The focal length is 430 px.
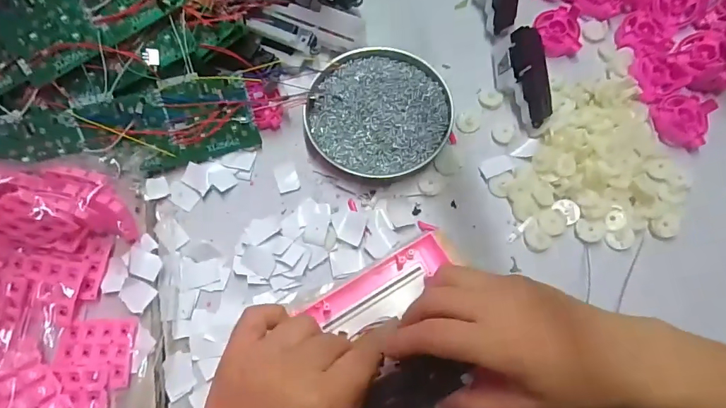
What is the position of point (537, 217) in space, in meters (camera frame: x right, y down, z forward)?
(0.157, 0.012, 0.385)

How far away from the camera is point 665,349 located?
24.7 cm

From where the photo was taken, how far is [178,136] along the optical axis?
1.268 ft

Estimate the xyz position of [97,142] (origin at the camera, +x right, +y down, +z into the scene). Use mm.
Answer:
(-234, -54, 376)

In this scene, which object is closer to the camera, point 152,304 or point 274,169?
point 152,304

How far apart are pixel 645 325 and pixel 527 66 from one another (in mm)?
254

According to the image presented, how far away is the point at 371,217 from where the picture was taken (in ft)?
1.249

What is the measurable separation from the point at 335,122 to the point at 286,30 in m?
0.104

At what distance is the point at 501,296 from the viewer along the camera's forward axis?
0.257 meters

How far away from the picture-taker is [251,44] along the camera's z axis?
1.376 feet

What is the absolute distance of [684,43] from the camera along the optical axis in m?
0.418

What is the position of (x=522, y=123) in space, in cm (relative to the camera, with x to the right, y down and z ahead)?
(15.3, -7.8, 41.0)

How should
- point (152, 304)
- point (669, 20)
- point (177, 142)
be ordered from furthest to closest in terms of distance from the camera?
1. point (669, 20)
2. point (177, 142)
3. point (152, 304)

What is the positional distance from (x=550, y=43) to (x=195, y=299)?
41.9cm

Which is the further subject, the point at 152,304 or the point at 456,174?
the point at 456,174

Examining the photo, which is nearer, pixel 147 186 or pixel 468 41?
pixel 147 186

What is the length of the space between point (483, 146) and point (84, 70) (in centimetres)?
36.2

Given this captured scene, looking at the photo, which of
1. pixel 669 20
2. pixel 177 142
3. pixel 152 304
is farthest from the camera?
pixel 669 20

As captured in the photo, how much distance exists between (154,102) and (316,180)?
0.158 meters

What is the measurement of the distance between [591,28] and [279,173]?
1.181ft

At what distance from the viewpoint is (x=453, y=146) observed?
0.411 m

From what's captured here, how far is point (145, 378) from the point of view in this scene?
0.324 metres

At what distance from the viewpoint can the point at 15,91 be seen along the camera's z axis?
36.5 cm
